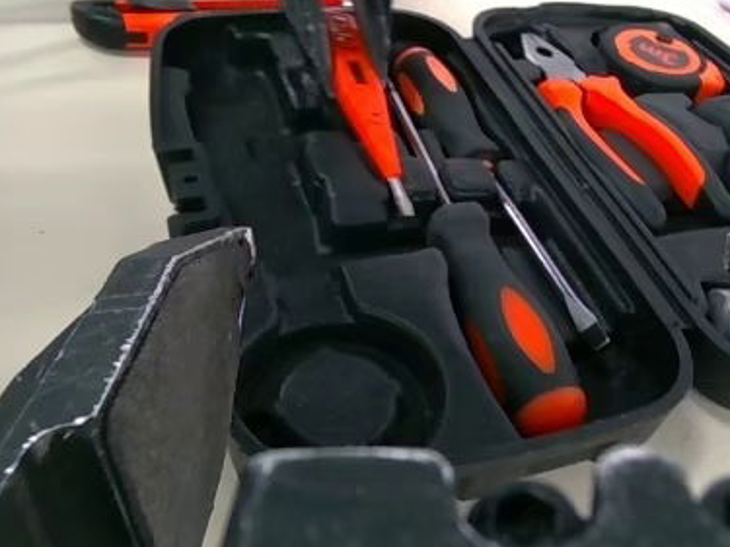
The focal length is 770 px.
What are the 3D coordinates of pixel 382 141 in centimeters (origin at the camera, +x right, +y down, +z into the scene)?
(0.7, -5.0, 28.9)

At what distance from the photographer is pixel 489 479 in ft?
0.666

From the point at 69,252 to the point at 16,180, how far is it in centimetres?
4.7

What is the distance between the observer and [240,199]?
0.279 metres

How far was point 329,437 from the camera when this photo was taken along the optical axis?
0.203 m

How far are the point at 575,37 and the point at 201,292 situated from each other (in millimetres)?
339

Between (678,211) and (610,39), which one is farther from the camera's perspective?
(610,39)

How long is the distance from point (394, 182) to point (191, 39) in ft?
0.399

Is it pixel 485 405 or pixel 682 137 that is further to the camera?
pixel 682 137

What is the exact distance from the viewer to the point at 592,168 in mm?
286

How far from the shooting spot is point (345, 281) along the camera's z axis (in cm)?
24.0

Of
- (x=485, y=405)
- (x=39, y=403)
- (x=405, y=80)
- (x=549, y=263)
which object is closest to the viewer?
(x=39, y=403)

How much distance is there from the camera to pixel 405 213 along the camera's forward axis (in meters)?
0.273

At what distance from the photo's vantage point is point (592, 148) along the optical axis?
294 millimetres

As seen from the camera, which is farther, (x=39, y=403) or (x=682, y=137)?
(x=682, y=137)

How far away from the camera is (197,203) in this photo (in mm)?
257

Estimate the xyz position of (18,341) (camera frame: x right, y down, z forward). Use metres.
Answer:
(-0.102, 0.020, 0.240)

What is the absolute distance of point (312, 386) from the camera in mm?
217

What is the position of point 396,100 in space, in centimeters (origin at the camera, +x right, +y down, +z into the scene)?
(1.3, -7.3, 31.9)

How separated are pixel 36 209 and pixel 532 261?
177 millimetres

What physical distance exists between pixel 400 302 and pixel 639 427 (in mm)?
78

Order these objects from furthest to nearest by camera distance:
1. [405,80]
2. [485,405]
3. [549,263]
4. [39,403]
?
[405,80]
[549,263]
[485,405]
[39,403]

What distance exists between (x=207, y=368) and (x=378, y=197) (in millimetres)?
197
